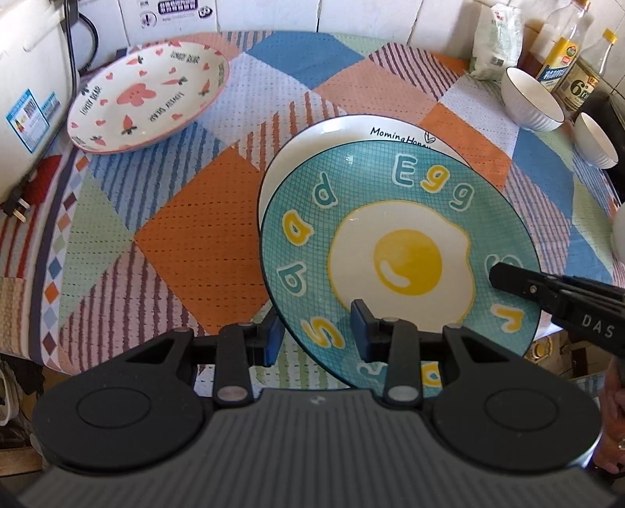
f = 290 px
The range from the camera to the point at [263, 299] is 21 cm.
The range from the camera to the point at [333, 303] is 17 cm.
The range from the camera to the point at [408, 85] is 33 cm.
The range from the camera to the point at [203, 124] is 27 cm.
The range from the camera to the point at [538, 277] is 14 cm.
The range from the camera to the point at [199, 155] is 25 cm.
